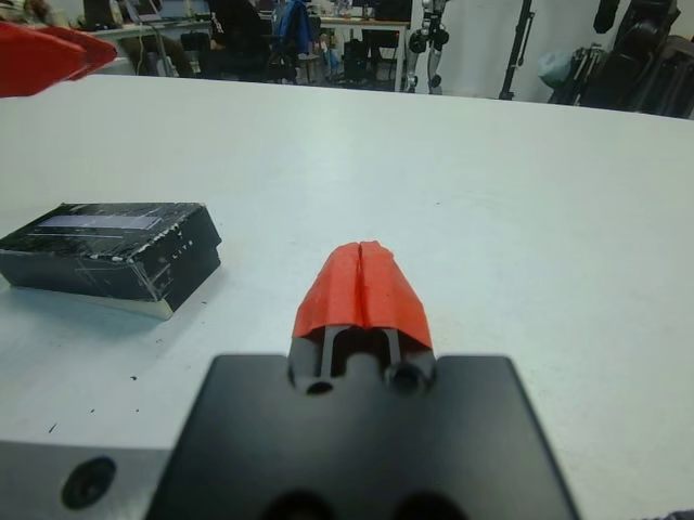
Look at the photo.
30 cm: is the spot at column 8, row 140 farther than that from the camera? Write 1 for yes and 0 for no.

1

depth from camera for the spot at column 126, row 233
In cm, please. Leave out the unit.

15.6

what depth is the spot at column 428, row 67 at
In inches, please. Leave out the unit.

85.7

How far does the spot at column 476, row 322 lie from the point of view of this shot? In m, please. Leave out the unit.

0.157

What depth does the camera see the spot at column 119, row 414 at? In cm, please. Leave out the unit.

12.2

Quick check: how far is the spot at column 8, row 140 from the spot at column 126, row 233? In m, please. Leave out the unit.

0.406

